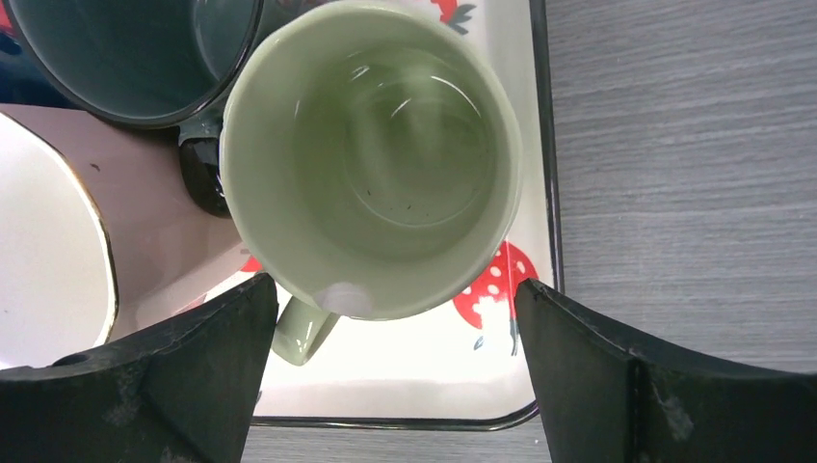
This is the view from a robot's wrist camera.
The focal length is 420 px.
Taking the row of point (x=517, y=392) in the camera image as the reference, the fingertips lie above it.
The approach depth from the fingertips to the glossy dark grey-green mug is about 7 centimetres.
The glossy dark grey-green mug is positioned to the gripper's left.
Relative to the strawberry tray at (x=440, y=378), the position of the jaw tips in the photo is higher.
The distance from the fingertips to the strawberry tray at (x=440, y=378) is 10 centimetres.
